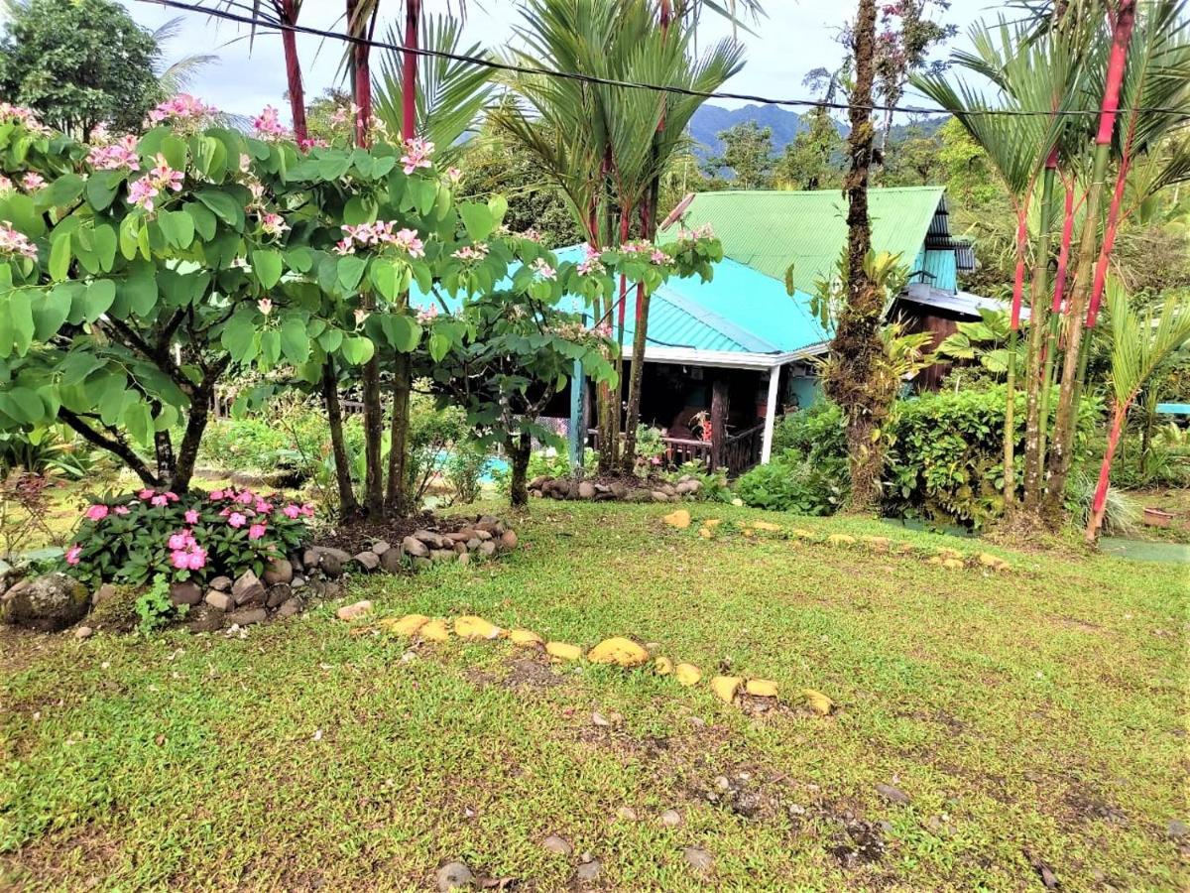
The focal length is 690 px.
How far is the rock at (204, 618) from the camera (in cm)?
295.5
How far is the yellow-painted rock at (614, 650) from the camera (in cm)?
286.7
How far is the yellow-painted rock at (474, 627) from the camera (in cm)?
301.8
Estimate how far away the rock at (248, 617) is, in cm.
303.5
